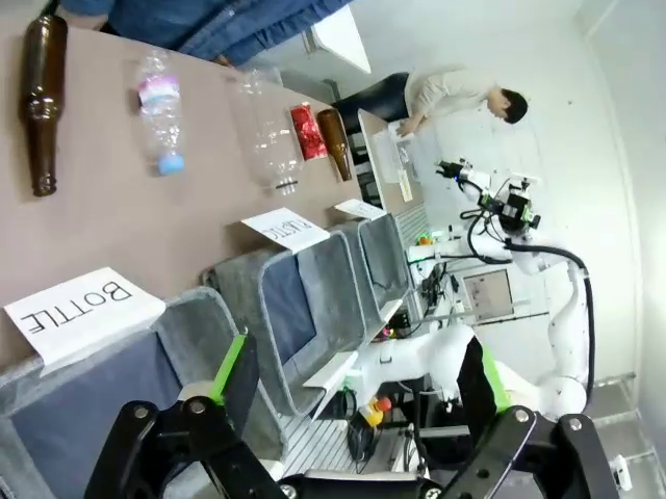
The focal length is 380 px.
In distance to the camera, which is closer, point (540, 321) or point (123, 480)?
point (123, 480)

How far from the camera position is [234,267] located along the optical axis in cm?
47.6

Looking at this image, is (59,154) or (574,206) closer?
(59,154)

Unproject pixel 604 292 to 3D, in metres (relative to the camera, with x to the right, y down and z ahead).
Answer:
(2.575, 0.358, 2.926)

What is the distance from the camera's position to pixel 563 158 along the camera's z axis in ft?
9.332

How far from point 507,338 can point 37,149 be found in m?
3.798

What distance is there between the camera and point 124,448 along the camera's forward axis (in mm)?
78

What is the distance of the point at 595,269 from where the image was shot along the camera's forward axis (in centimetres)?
292.5

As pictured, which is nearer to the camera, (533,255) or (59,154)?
(59,154)

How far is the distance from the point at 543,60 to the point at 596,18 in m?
0.694

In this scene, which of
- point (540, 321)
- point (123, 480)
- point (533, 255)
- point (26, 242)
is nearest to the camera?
point (123, 480)

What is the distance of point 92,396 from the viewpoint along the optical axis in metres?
0.308

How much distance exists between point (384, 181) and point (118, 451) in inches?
78.65

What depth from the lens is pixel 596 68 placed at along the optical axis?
248.4cm

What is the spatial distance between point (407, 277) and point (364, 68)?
1.002m

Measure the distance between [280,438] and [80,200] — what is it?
0.347 m

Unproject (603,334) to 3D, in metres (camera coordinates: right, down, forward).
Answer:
(2.673, 0.785, 3.006)

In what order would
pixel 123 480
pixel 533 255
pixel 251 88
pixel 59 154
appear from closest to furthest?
pixel 123 480 < pixel 59 154 < pixel 251 88 < pixel 533 255

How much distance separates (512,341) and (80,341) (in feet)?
12.341

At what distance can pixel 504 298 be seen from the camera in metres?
2.755

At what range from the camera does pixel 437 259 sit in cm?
217.7

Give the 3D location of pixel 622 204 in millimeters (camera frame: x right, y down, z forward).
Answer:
(2617, -459, 2675)

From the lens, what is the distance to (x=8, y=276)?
0.835ft
